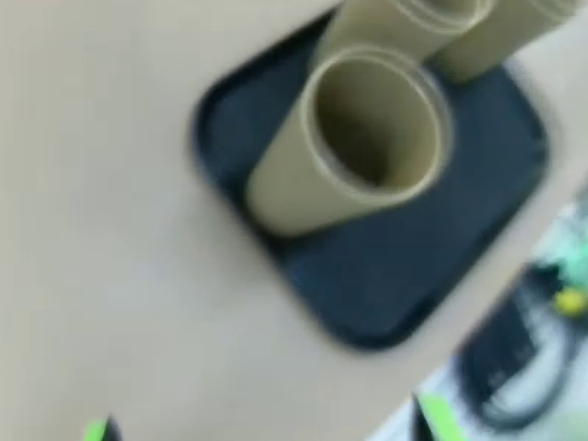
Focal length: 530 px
Question: Camera distance of the cups near (x=364, y=144)?
[a] 808 mm
[b] 374 mm
[c] 1746 mm
Answer: b

Question: Camera distance of the tray near (x=401, y=261)?
[a] 238 mm
[b] 884 mm
[c] 459 mm
Answer: c

Question: Camera distance of the surface at (x=447, y=305)?
[a] 668 mm
[b] 469 mm
Answer: b

Question: Camera distance of the surface at (x=508, y=399)?
[a] 322 mm
[b] 661 mm
Answer: b

Question: Camera distance of the surface at (x=402, y=106)?
[a] 169 mm
[b] 88 mm
[c] 322 mm
[d] 46 mm
Answer: c

Question: Camera distance of the surface at (x=549, y=90)?
[a] 314 mm
[b] 571 mm
Answer: b

Question: What's the z-distance of the surface at (x=411, y=188) from the camera?
[a] 70 mm
[b] 287 mm
[c] 142 mm
Answer: b

Question: Tell me which of the surface at (x=250, y=265) and the surface at (x=25, y=301) is more distant from the lens.
[a] the surface at (x=250, y=265)
[b] the surface at (x=25, y=301)
Answer: a

